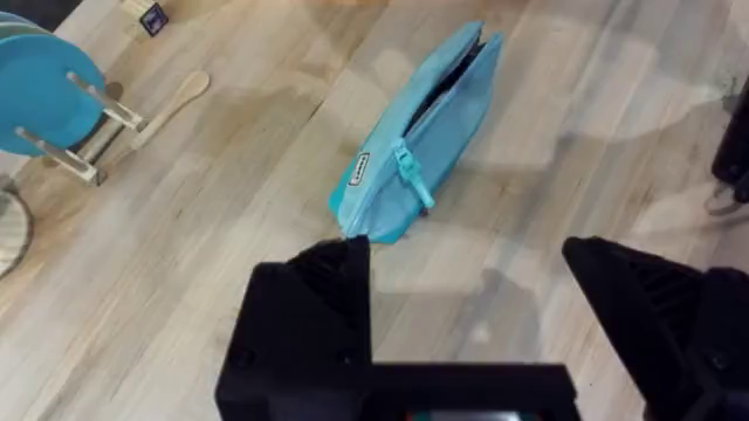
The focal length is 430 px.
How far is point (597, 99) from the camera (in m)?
0.452
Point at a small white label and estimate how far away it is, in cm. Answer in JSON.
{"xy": [357, 174], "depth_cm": 37.6}
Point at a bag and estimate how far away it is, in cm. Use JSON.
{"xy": [417, 140], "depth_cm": 34.7}
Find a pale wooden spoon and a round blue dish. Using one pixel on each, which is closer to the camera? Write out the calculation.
Pale wooden spoon: at (196, 83), depth ~ 46.3 cm
Round blue dish: at (45, 105), depth ~ 39.3 cm
Depths: 39.3 < 46.3
Answer: round blue dish
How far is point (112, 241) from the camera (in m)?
0.421
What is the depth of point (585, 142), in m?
0.439
